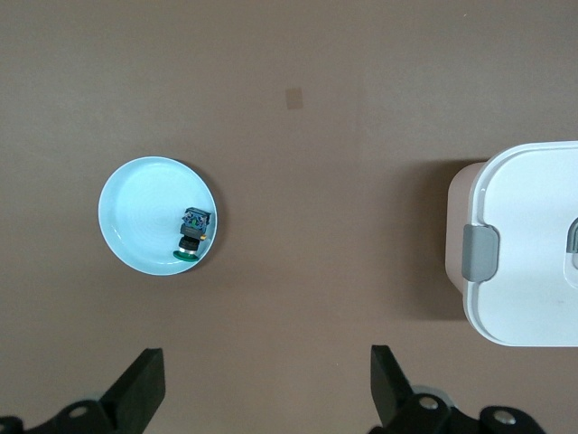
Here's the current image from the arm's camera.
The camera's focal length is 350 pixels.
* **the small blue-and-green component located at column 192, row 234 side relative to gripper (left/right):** left
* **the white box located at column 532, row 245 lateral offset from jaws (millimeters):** right by 279
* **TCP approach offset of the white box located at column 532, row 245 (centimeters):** 22.7
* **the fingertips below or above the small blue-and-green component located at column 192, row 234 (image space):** below
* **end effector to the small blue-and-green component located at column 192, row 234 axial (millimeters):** 364
